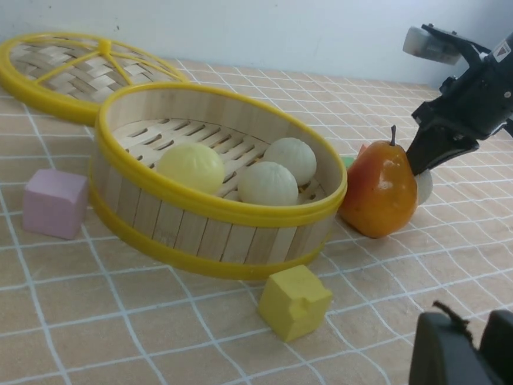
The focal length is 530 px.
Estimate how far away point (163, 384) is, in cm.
30.6
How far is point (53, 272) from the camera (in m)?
0.35
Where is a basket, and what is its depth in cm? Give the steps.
Position in the image: (226, 238)
Edges: (96, 143), (334, 223)
Span in pixels = sqrt((334 - 96)^2 + (223 - 143)^2) = 251 px
Actual span ≈ 19.9 cm
Distance = focal length * actual span / span in pixels = 530 * 19.9 / 251 = 42.0 cm
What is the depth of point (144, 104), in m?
0.51
